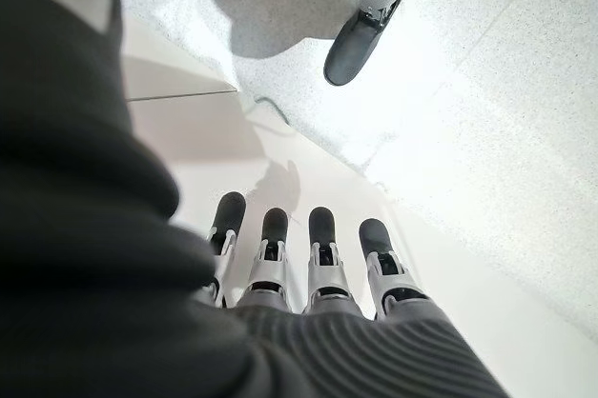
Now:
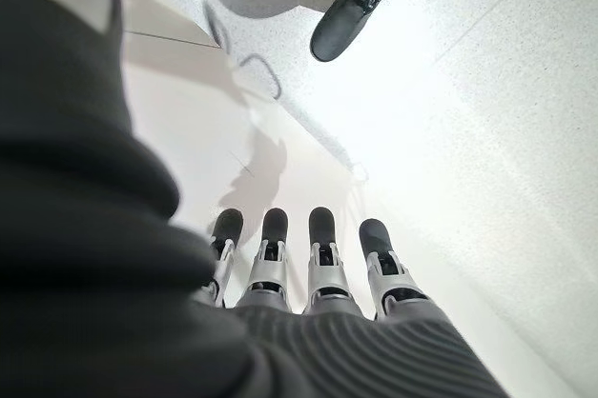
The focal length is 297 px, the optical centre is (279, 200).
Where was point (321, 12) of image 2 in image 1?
[331, 40]
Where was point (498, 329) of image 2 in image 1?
[572, 338]
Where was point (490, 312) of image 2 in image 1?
[560, 319]
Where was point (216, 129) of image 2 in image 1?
[250, 176]
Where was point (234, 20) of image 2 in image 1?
[246, 62]
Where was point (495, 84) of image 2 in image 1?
[524, 79]
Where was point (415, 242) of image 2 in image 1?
[464, 254]
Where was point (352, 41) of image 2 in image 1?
[366, 61]
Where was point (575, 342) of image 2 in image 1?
out of view
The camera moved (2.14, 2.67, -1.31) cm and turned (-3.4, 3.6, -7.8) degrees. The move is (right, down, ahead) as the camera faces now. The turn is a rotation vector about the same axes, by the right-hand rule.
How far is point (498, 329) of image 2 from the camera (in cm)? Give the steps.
Match in image 1: (572, 338)
Lens distortion: too large to triangulate
Estimated depth ≈ 68.3 cm
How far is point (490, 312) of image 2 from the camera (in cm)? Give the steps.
Match in image 1: (560, 319)
Lens distortion: too large to triangulate
Estimated depth ≈ 70.6 cm
